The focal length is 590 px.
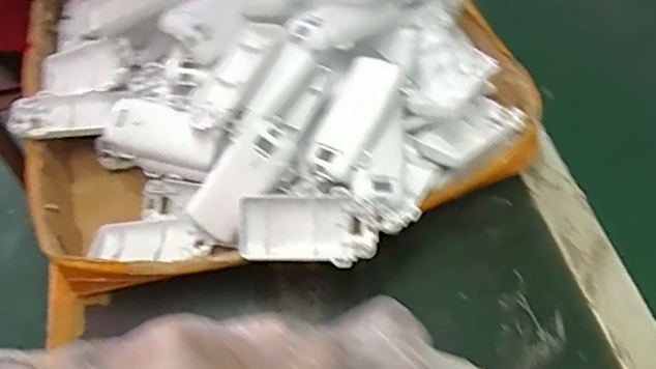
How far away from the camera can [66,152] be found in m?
0.491

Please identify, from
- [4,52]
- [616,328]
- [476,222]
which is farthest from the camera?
[4,52]

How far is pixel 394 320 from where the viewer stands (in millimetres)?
310

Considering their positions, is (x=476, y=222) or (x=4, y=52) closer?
(x=476, y=222)

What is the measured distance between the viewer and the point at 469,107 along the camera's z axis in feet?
1.607

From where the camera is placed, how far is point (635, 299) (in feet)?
1.458

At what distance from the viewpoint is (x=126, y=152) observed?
467 millimetres

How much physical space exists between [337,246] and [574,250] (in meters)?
0.195

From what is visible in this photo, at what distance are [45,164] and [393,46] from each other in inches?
11.63

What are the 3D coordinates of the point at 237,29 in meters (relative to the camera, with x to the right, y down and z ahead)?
(-0.070, -0.120, 0.460)

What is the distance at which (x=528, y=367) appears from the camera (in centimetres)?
42.3

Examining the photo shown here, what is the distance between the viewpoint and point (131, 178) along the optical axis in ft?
1.714

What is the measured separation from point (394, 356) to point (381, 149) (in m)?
0.187

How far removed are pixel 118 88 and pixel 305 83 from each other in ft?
0.535

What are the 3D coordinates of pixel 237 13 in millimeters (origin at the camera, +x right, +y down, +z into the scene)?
(-70, -132, 458)

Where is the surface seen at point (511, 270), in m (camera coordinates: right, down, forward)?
(0.144, 0.067, 0.463)

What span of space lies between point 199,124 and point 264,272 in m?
0.125

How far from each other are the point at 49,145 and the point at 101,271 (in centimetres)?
12.6

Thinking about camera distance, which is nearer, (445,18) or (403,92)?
(403,92)

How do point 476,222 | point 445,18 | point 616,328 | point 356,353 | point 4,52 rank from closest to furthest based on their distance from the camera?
1. point 356,353
2. point 616,328
3. point 476,222
4. point 445,18
5. point 4,52

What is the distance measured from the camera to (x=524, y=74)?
0.500 meters

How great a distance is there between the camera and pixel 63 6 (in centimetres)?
57.2

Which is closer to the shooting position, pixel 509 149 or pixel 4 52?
pixel 509 149
